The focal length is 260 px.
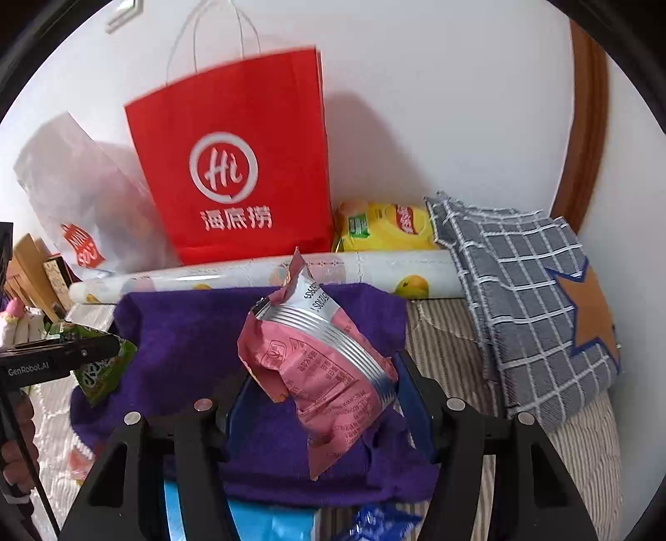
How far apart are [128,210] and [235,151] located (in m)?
0.20

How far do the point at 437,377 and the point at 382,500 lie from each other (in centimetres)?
13.6

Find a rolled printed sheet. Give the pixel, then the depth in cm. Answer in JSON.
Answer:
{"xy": [374, 266], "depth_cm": 28.0}

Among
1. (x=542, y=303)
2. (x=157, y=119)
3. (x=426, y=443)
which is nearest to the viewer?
(x=426, y=443)

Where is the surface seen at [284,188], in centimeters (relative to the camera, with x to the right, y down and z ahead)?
(-4.7, -10.7, 25.4)

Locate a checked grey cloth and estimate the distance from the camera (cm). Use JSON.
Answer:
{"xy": [520, 291], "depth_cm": 24.1}

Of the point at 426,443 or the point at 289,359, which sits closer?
the point at 426,443

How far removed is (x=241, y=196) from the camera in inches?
10.36

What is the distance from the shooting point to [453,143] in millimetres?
316

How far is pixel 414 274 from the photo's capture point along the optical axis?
27.6 cm

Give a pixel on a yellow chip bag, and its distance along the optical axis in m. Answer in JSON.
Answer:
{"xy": [383, 224], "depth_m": 0.337}

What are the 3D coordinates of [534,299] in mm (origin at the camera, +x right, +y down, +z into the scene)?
(245, 12, 233)

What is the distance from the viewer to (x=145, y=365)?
0.24 meters

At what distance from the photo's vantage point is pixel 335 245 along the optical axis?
12.66 inches

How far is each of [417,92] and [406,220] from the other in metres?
0.20

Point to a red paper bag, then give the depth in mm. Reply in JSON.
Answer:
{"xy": [233, 166], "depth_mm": 237}

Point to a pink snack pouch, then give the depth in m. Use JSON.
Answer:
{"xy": [320, 366], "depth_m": 0.092}

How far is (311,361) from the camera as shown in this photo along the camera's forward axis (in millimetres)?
92

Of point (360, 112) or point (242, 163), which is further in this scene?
point (360, 112)

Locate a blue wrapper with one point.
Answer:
(383, 524)

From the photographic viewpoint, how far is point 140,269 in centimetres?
31.2

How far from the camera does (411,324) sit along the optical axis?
10.97 inches
